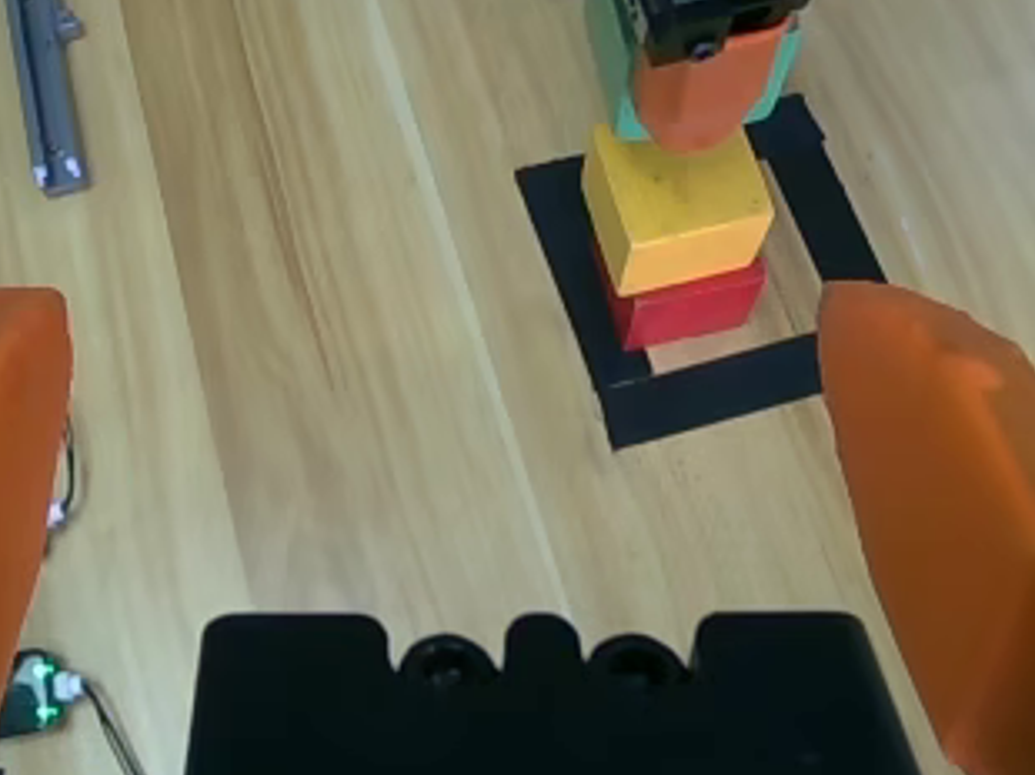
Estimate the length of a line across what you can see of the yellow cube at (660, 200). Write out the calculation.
Real size ≈ 4.6 cm
Edges: (594, 217), (759, 176)
Apparent size = √((759 - 594)² + (217 - 176)²) = 170 px
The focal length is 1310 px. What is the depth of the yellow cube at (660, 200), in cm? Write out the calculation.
Depth = focal length × real size / apparent size = 1310 × 4.6 / 170 = 35.4 cm
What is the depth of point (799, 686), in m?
0.079
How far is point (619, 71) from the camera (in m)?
0.304
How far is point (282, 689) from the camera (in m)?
0.079
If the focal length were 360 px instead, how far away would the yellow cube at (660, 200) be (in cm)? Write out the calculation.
Depth = focal length × real size / apparent size = 360 × 4.6 / 170 = 9.7 cm
